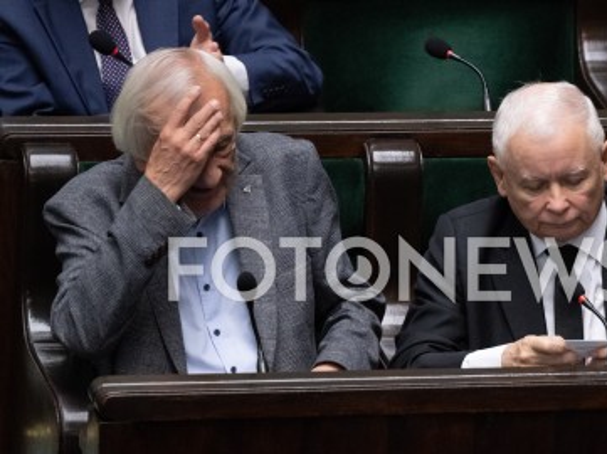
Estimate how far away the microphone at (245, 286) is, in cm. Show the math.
Opposite edges: (245, 271), (258, 371)
Physical size across the view ≈ 14.9 cm
Apparent size = √((258 - 245)² + (371 - 271)²) = 101 px
Focal length ≈ 5720 px
Depth = focal length · physical size / apparent size = 5720 · 14.9 / 101 = 843.8 cm
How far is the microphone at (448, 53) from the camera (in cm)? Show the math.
Opposite edges: (425, 41), (492, 106)
Physical size across the view ≈ 14.7 cm
Apparent size = √((492 - 425)² + (106 - 41)²) = 93 px
Depth = focal length · physical size / apparent size = 5720 · 14.7 / 93 = 904.1 cm
